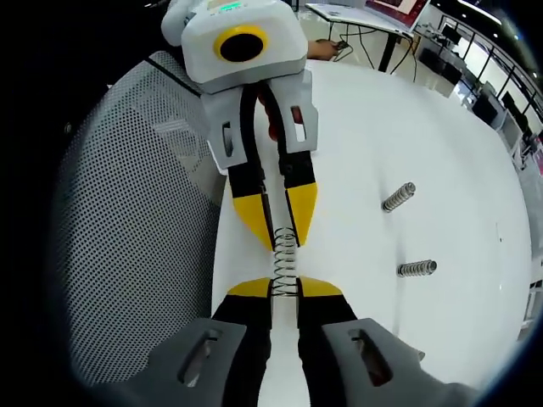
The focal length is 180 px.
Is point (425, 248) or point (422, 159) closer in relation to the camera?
point (425, 248)

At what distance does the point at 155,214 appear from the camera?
0.149 metres

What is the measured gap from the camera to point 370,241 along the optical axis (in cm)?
18.4

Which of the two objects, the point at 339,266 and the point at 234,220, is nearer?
the point at 339,266

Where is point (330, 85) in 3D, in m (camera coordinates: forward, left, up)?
(0.302, -0.108, 0.239)

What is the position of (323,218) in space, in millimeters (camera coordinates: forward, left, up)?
(198, -52, -19)

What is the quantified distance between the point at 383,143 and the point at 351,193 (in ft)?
0.384

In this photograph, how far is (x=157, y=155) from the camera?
0.495 ft

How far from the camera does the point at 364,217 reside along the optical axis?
196 millimetres

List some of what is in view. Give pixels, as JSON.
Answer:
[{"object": "spring", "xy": [286, 264]}]

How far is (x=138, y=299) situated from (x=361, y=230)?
0.816ft

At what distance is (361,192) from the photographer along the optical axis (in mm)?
208

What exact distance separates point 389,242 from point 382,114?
23.6 centimetres

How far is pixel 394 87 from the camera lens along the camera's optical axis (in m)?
0.313

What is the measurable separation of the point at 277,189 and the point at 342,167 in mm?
92

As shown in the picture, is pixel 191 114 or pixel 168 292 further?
pixel 191 114

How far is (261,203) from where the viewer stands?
0.404 ft

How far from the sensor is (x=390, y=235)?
185 millimetres
